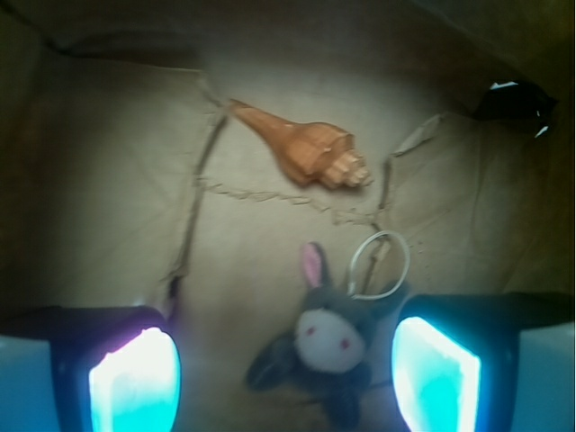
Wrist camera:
1. Camera-to-spot at pixel (270,40) range in mm? Digits only.
154
2. What's the camera depth reading for the spot at pixel (250,314) in mm? Digits only.
156
3. How far away from the viewer does the spot at pixel (351,401) sit in mm? Digits only.
140
4. Where along the depth axis is the spot at pixel (391,164), counting from the camera in mm? Digits only.
159
5. How far is the spot at pixel (61,59) from me, looking through this camera in mm? Digits only.
159
6. How far back from the lens is the spot at pixel (372,283) in mm? Digits only.
159
7. Compute the norm of the vector from the spot at pixel (250,314) to the spot at pixel (61,59). In mm, please. Digits only.
180
